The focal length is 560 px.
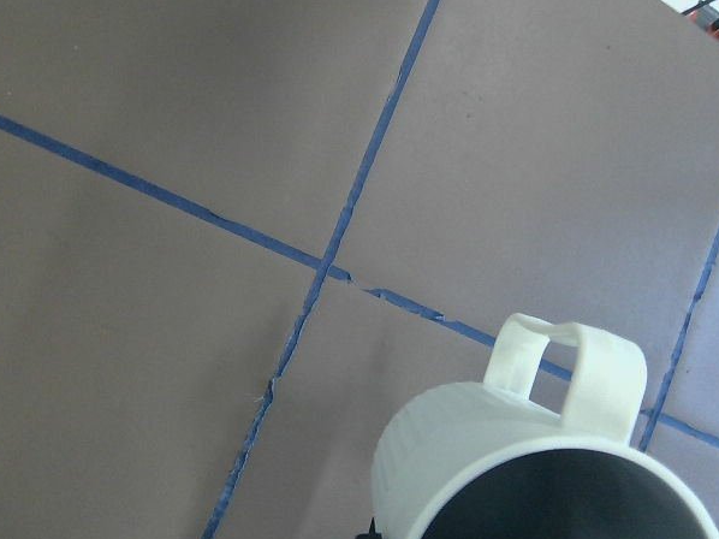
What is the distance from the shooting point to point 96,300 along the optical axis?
17.52 inches

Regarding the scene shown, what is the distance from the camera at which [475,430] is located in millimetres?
212

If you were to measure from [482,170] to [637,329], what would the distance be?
0.242m

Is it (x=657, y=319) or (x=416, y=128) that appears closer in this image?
(x=416, y=128)

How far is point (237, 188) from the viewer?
1.559 ft

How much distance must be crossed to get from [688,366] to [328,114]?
1.543ft

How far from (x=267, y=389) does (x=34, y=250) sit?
0.711 ft

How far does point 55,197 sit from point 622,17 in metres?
0.567

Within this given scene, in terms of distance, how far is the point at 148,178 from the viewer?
45.5cm

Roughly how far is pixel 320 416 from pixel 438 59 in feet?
1.136

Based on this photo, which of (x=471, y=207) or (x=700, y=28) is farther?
(x=700, y=28)

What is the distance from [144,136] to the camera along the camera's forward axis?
454 millimetres

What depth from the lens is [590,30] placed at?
569mm

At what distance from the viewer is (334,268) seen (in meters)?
0.500

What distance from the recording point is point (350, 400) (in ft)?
1.660

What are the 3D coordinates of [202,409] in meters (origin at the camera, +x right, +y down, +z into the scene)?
(-0.132, 0.118, 0.469)

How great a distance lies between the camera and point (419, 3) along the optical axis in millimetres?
518

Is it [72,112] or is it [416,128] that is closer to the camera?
[72,112]

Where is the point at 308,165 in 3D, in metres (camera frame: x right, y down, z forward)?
(-0.045, -0.092, 0.492)

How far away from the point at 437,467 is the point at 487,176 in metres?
0.389

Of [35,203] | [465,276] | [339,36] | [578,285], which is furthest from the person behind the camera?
[578,285]

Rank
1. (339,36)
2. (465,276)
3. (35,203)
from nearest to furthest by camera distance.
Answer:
(35,203) < (339,36) < (465,276)

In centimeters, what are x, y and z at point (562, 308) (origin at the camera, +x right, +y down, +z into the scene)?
(20.4, 3.9, 56.7)
